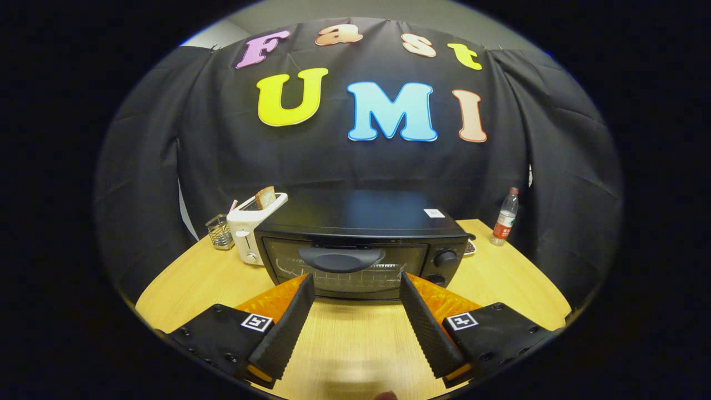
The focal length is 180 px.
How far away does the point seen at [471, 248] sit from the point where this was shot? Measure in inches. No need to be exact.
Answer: 17 in
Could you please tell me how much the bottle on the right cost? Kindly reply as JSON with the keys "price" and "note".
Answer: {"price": null, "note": "I can't tell the bottle's price from the photo."}
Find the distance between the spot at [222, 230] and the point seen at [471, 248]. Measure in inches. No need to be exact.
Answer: 30 in
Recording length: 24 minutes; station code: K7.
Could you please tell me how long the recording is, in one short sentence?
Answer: The recording is 24 minutes long.
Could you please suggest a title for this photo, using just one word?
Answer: Countertop
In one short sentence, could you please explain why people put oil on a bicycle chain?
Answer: Oil reduces friction and helps protect the chain from wear and rust.
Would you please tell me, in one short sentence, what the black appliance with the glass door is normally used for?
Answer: It is normally used for baking, toasting or heating food.
